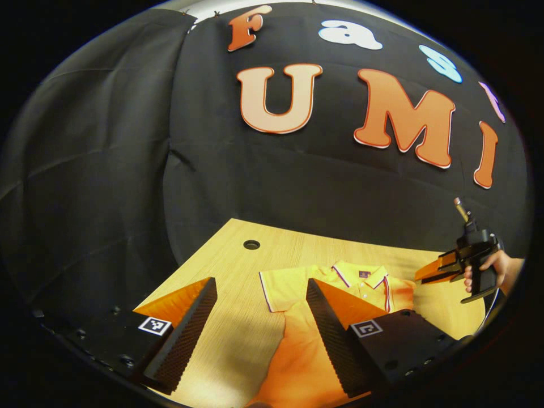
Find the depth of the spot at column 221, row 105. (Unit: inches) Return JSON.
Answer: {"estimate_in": 23.6}
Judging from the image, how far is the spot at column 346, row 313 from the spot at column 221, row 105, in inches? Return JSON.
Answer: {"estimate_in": 30.2}
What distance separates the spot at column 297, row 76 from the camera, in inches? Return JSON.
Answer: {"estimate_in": 18.7}
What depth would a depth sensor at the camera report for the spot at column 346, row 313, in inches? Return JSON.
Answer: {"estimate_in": 3.5}
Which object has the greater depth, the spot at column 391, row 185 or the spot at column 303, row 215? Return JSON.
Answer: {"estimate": "spot at column 303, row 215"}
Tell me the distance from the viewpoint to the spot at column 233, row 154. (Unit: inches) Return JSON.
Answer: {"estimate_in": 26.1}
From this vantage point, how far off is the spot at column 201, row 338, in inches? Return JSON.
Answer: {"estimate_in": 9.2}
